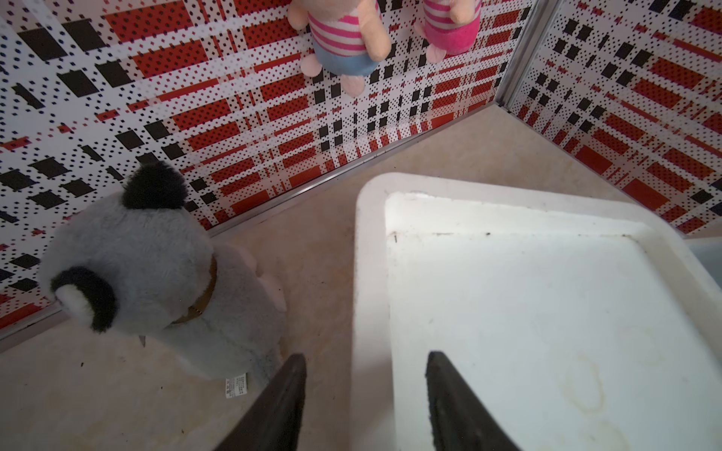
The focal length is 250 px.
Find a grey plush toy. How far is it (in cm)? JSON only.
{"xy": [156, 273], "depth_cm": 20.1}
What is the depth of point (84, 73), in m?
0.251
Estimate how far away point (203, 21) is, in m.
0.275
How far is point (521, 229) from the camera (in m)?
0.159
